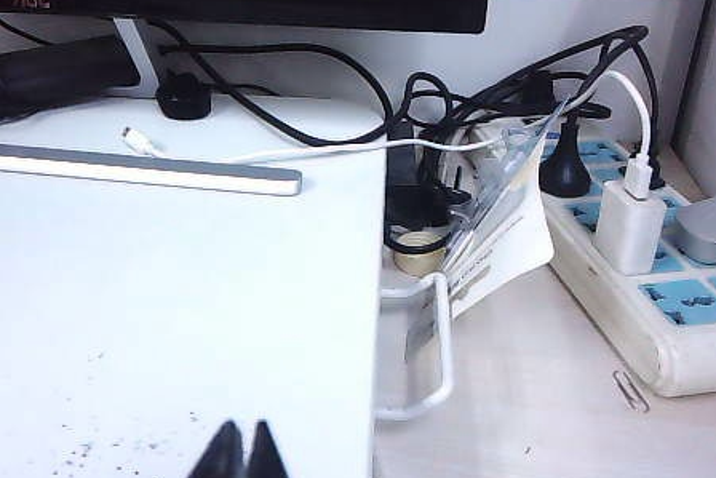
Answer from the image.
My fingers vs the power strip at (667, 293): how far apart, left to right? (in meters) 0.181 m right
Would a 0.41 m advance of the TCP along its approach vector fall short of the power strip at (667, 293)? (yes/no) No
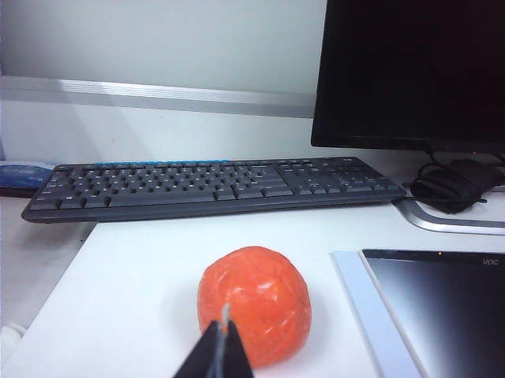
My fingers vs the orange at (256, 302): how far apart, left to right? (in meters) 0.007 m right
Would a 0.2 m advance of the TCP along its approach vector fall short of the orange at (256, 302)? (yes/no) No
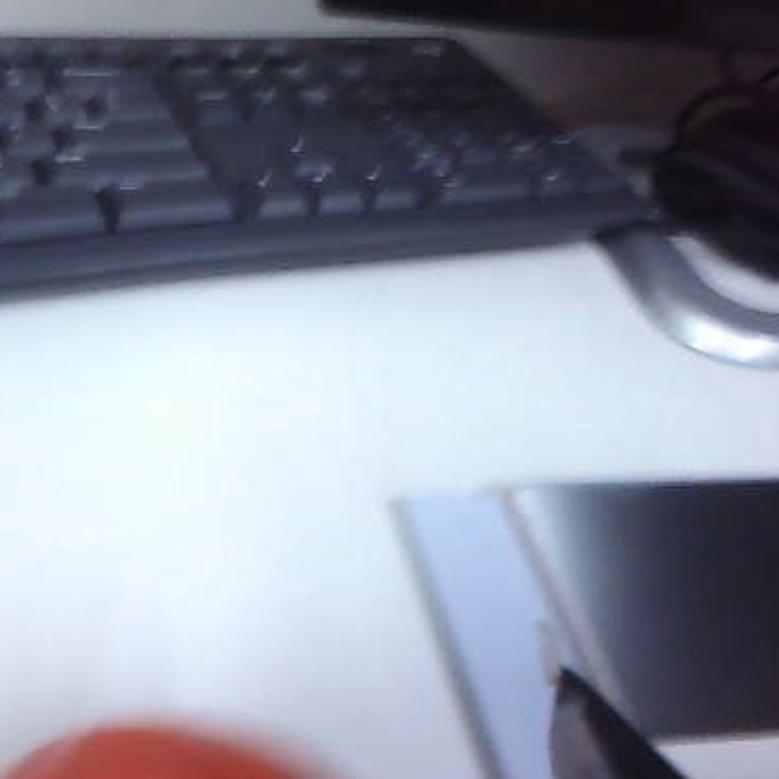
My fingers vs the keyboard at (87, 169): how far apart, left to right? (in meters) 0.048 m left
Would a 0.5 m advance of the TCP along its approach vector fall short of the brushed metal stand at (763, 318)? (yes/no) No
